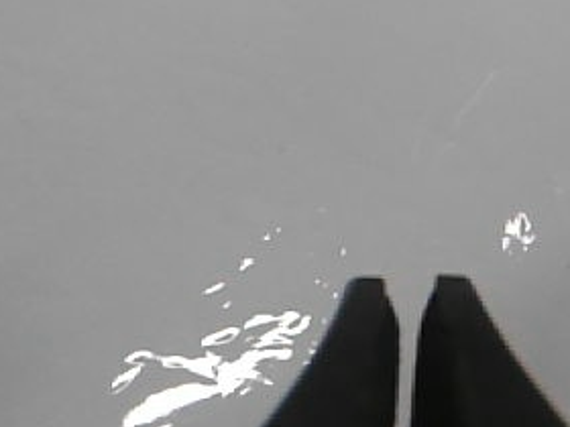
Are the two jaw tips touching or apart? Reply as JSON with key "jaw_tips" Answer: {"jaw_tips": "apart"}
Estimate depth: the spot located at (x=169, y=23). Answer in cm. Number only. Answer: 24.0
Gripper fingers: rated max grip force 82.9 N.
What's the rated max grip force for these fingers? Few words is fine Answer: 82.9 N max
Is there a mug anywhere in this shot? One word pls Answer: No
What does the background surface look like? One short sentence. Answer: It's a plain, shiny grey surface with bright light reflections.
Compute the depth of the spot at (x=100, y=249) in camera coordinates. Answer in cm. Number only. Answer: 22.9
